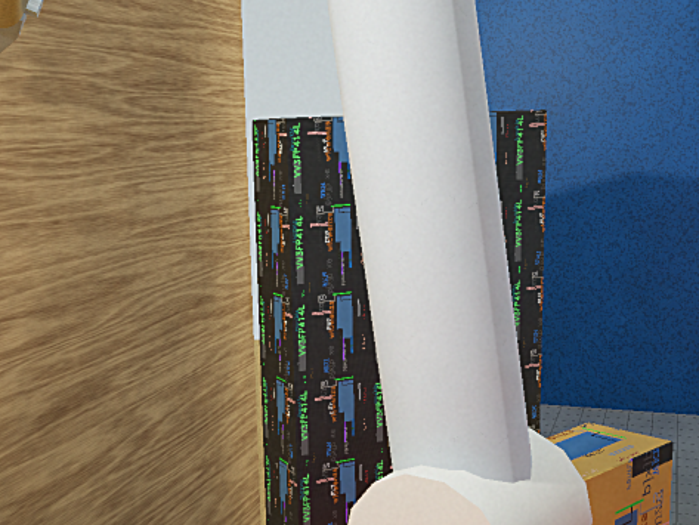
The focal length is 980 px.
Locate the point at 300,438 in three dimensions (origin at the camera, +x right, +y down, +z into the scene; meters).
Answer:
(-0.030, 0.108, 0.600)

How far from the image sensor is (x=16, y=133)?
733 millimetres

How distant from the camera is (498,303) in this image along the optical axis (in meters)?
0.442

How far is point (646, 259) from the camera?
3.333 feet

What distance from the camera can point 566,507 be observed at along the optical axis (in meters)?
0.462

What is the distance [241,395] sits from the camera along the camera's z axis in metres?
1.147

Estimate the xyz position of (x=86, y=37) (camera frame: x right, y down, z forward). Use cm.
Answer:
(-22.1, -18.8, 82.4)

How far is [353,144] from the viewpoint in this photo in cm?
44.6

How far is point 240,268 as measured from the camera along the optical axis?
113.7 cm

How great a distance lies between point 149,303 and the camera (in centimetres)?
93.3

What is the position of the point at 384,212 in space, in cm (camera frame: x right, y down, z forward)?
(1.5, -2.2, 43.6)

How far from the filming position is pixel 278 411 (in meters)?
0.618

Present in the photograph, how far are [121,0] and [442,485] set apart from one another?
2.011 ft
